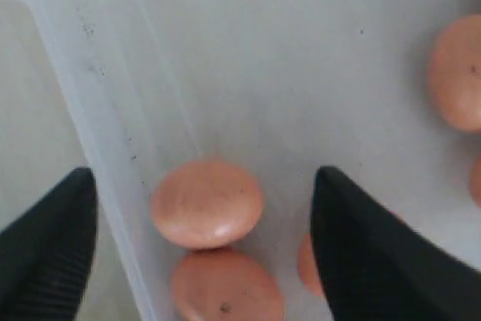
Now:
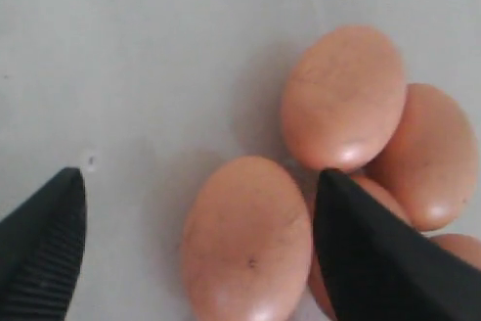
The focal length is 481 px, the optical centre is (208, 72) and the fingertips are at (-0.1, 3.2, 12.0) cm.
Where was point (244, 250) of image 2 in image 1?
[469, 64]
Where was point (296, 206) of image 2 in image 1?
out of view
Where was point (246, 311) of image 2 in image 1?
[475, 102]
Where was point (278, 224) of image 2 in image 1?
out of view
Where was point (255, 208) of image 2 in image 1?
[476, 41]
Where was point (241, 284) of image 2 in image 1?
[469, 83]
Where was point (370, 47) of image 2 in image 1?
out of view
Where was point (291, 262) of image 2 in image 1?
out of view
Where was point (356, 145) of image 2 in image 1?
out of view
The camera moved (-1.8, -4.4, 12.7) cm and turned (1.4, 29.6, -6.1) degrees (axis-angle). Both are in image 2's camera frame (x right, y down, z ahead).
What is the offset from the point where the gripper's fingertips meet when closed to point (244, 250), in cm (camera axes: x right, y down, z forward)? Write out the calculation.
Match in image 1: (469, 64)
Lens distortion: small
Corrected for the turn = (469, 64) rotated by (-1.4, -29.6, 6.1) degrees = (198, 88)
Disparity in y = 88 − 250 = -162 px
Pixels from centre = 88 − 72 = 16 px
Depth = (focal length × move down − pixels from centre × move ahead) / disparity = (481 × (-4.4) − 16 × 12.7) / (-162) = (-2116.4 − 203.2) / (-162) = -2319.6 / (-162) = 14.3 cm
Right of the camera = (x − centre x) × depth / focal length = (244 − 208) × 14.3 / 481 = 1.1 cm
Down from the camera = (y − centre y) × depth / focal length = (250 − 72) × 14.3 / 481 = 5.3 cm
From the fingertips = (right, down, depth) − fingertips = (1.1, 5.3, 14.3) − (-0.1, 3.2, 12.0) = (1.2, 2.1, 2.3) cm
Would the fingertips close on that exact spot? no
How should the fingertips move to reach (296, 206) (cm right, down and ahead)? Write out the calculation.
Match in image 1: out of view, so can't triangulate
Depth by eye ≈ 15.2 cm
Right of the camera = (x − centre x) × depth / focal length = (296 − 208) × 15.2 / 481 = 2.8 cm
Down from the camera = (y − centre y) × depth / focal length = (206 − 72) × 15.2 / 481 = 4.2 cm
From the fingertips = (right, down, depth) − fingertips = (2.8, 4.2, 15.2) − (-0.1, 3.2, 12.0) = (2.9, 1.0, 3.2) cm
Would the fingertips close on that exact spot? no
